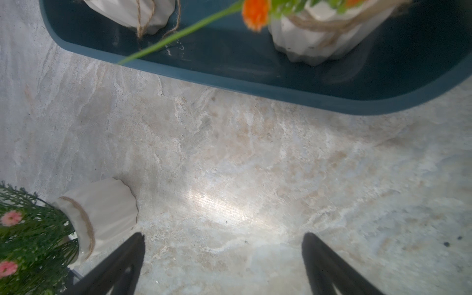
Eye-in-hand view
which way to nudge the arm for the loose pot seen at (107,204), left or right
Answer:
Left
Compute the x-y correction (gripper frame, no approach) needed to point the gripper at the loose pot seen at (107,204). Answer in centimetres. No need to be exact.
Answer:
16 centimetres to the left and 8 centimetres down
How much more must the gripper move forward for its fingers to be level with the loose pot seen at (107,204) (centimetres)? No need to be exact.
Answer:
About 11 centimetres
